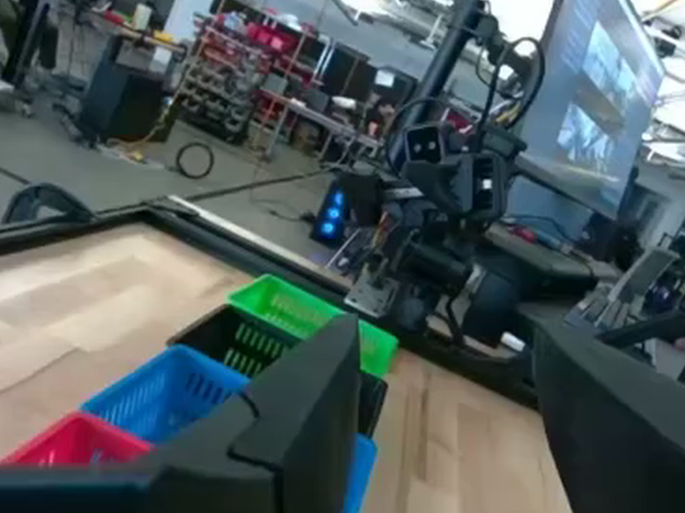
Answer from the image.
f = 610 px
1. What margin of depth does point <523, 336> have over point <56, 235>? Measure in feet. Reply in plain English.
by 2.1 feet
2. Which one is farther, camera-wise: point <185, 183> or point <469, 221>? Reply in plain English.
The farther one is point <185, 183>.
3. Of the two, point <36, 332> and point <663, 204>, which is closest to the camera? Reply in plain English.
The closer one is point <36, 332>.
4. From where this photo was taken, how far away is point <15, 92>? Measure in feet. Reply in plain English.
Its depth is about 14.5 feet.
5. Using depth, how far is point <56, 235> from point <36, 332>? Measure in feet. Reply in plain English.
I get 0.7 feet.
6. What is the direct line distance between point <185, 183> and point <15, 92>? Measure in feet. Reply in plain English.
approx 4.6 feet
